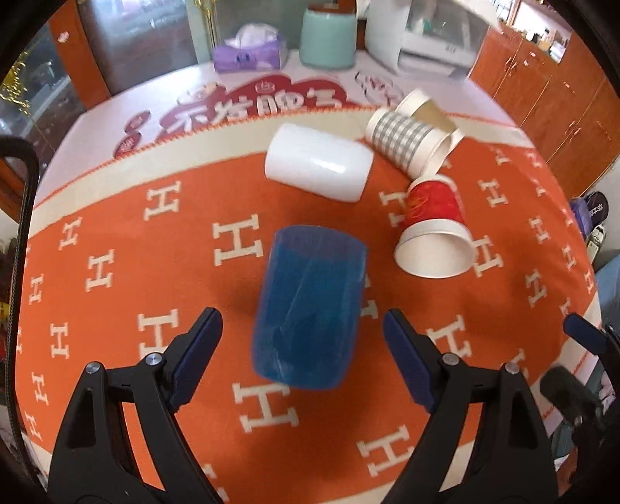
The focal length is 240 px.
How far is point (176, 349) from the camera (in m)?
0.079
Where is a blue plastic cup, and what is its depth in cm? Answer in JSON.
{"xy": [313, 284], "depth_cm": 14.7}
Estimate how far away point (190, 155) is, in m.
0.267
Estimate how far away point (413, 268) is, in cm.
20.6
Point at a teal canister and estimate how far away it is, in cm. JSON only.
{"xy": [328, 41], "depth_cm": 32.0}
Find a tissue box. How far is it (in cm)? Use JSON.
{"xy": [267, 56], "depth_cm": 34.3}
